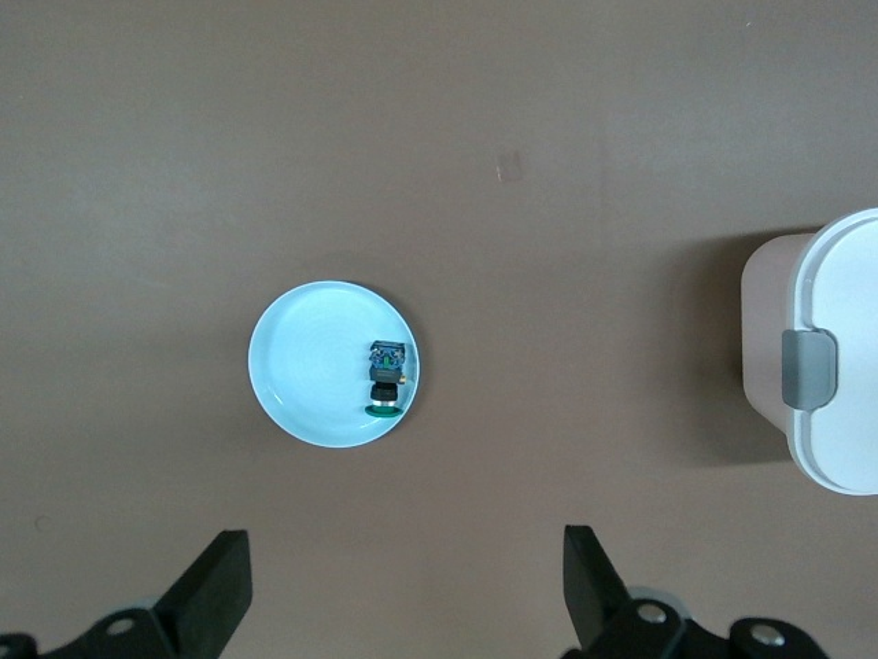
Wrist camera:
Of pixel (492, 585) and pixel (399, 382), pixel (492, 585) is lower.
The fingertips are 41.5 centimetres off the tabletop.
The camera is 56.5 centimetres above the tabletop.
